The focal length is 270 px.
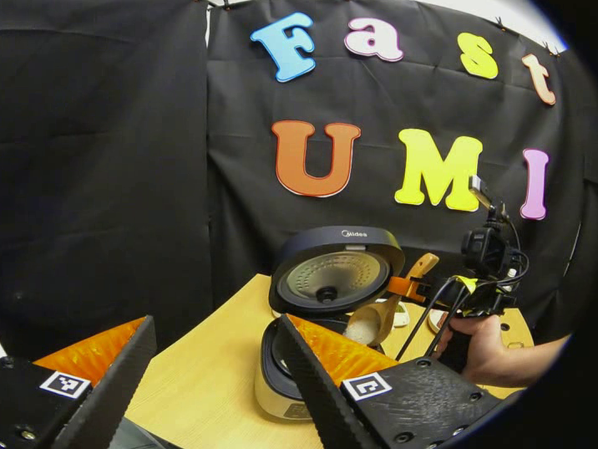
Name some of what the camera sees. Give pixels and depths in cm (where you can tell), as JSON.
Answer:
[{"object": "rice cooker", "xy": [276, 385], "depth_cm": 35.3}, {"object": "wooden table", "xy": [204, 379], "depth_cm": 40.8}, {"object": "wooden spoon", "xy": [372, 324]}]

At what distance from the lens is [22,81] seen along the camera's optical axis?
288mm

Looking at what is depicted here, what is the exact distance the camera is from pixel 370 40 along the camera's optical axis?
2.498ft

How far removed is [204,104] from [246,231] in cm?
60.7

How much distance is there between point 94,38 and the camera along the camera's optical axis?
41.6cm

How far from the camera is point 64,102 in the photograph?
42.8 centimetres

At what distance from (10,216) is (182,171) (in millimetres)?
618

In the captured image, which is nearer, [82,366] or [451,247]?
[82,366]

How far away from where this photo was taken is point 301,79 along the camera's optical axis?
879 mm

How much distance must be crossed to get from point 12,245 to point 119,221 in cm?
36.0

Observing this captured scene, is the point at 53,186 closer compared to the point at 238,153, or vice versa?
the point at 53,186

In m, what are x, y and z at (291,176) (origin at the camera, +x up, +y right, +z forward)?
(0.200, -0.023, 0.980)

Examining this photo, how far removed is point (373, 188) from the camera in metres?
0.914

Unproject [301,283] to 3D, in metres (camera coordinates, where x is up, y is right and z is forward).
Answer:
(-0.116, 0.007, 0.462)

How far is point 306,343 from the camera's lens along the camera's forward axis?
4.66 inches

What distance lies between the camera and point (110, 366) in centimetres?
7.1

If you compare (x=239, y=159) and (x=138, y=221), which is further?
(x=239, y=159)

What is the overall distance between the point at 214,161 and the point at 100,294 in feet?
2.315
